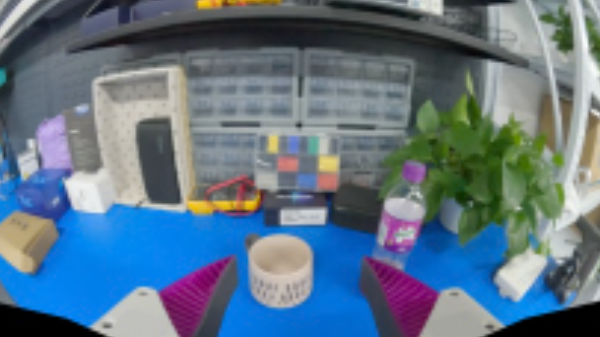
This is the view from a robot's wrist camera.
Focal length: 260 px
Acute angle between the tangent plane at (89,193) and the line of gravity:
3 degrees
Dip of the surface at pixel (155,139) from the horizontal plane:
89 degrees
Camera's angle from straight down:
66 degrees
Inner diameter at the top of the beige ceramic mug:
8.5 cm
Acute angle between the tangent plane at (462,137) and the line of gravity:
44 degrees
